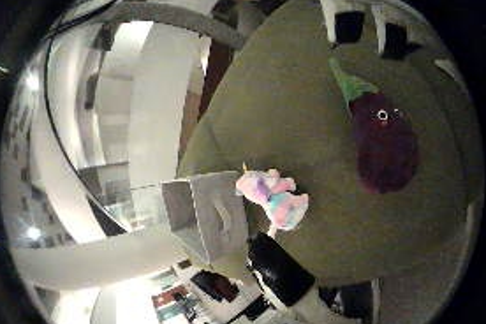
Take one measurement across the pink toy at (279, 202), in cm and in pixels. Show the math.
True span ≈ 12.1 cm
Endpoints: (255, 171), (296, 224)
Span in pixels = √((296 − 255)² + (224 − 171)²) = 67 px
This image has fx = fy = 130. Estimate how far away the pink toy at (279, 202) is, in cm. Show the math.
Distance from the camera = focal length × true span ÷ span in pixels = 130 × 12.1 ÷ 67 = 23.5 cm
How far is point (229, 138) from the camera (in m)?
0.419
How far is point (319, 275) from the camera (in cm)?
25.8
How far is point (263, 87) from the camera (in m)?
0.300
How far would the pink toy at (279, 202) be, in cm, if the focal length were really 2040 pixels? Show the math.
Distance from the camera = focal length × true span ÷ span in pixels = 2040 × 12.1 ÷ 67 = 368.4 cm
